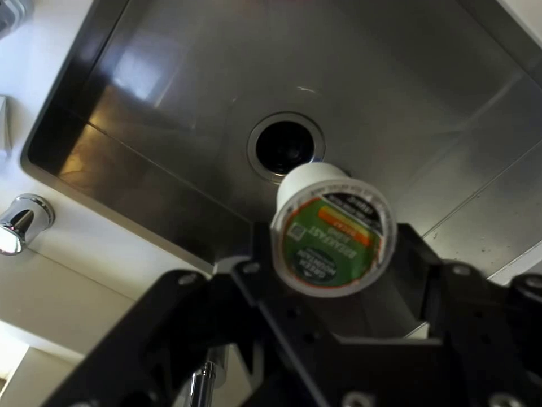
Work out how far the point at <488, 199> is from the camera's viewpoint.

About 644 mm.

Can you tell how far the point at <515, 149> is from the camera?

About 621 mm.

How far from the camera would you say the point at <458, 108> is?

About 587 mm.

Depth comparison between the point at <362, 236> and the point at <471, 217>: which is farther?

The point at <471, 217>.

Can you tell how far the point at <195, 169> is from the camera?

About 623 mm.

